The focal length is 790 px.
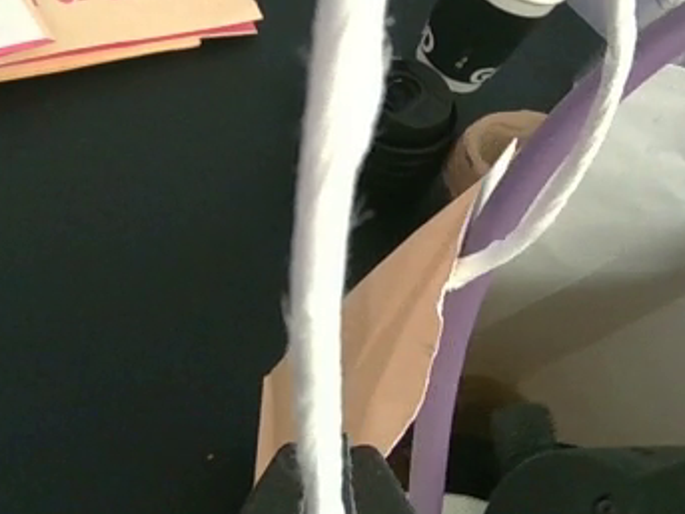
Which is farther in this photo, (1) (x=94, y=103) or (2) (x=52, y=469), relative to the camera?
(1) (x=94, y=103)

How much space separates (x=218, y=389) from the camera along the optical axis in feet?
1.378

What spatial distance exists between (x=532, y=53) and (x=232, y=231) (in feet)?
1.212

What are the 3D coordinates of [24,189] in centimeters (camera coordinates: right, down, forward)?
(-18.1, -3.9, 43.9)

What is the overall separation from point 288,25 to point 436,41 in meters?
0.116

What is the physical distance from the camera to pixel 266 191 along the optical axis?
50.3 cm

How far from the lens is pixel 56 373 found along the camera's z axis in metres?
0.391

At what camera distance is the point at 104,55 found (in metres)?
0.497

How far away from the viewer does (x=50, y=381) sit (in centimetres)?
38.8

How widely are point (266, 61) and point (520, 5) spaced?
7.33 inches

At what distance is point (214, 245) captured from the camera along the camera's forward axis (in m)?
0.467

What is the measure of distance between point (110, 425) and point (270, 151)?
0.215m

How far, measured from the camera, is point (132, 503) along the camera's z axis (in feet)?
1.223

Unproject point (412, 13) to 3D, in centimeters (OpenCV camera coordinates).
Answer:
(6.0, -21.1, 66.8)

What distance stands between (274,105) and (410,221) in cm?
12.6

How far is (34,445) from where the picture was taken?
14.54 inches

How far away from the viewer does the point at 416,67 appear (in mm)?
522

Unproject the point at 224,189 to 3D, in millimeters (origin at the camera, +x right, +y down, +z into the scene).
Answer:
(-74, -43, 492)

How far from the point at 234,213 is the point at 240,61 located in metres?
0.137
